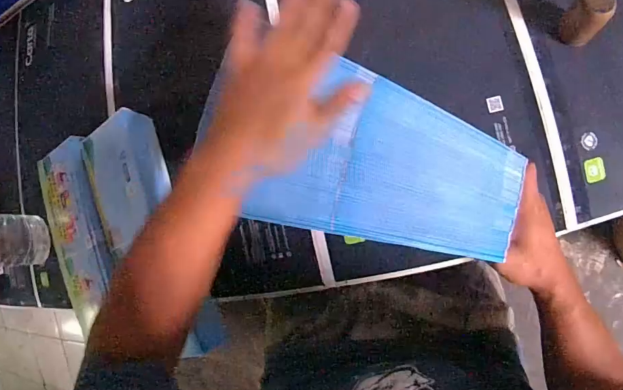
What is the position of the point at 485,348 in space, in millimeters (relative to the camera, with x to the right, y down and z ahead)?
(200, 188, 443)

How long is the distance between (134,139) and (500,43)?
448 millimetres

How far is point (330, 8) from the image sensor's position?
0.303 m

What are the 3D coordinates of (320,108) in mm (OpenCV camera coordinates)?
(7, -67, 321)

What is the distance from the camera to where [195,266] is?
12.99 inches

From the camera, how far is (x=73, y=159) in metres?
0.522

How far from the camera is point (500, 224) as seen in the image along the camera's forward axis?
32.4cm

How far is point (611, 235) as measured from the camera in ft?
3.334

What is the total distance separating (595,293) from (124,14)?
4.577 ft

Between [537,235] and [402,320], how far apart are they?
205 mm

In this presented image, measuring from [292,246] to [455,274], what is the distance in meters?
0.204

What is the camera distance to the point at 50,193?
54.3 cm

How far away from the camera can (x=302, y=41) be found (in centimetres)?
30.5

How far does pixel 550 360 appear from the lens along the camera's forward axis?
1.175 ft

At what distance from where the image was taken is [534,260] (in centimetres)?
34.5

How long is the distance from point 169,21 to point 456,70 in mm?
399

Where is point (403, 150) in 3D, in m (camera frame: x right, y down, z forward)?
(0.078, -0.037, 0.346)
